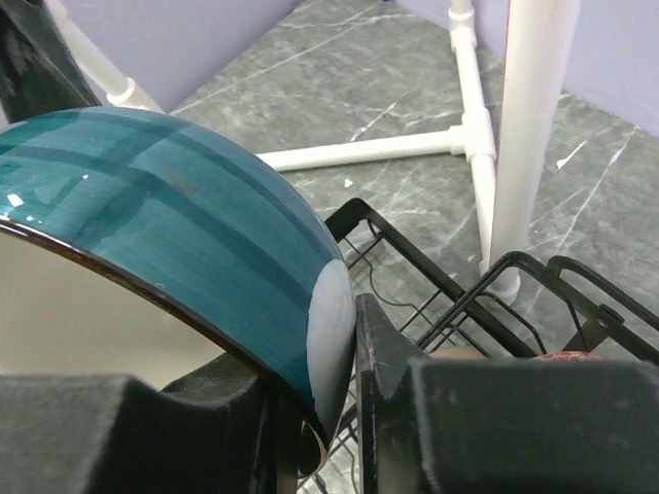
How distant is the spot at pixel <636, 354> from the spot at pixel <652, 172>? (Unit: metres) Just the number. 0.372
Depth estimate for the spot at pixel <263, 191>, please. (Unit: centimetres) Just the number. 9.8
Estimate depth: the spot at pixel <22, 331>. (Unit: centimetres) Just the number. 14.6
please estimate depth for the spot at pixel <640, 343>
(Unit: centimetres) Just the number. 19.0
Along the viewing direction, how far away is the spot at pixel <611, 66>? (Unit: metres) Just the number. 0.473
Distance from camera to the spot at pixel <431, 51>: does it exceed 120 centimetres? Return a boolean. false
